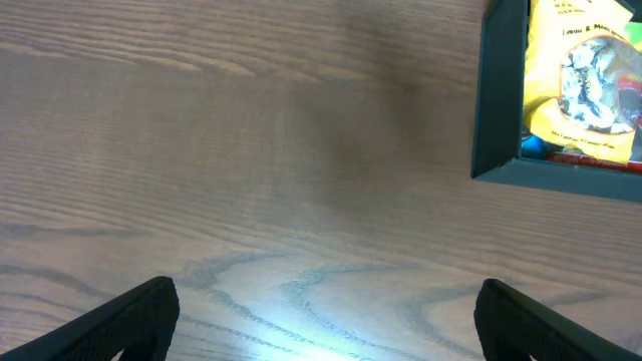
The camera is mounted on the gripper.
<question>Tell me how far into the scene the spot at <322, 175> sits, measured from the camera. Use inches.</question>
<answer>12.9</answer>
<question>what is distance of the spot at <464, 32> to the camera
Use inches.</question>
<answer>13.9</answer>
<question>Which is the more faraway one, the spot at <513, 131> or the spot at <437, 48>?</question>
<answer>spot at <437, 48></answer>
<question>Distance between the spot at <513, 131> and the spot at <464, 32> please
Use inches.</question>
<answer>6.1</answer>
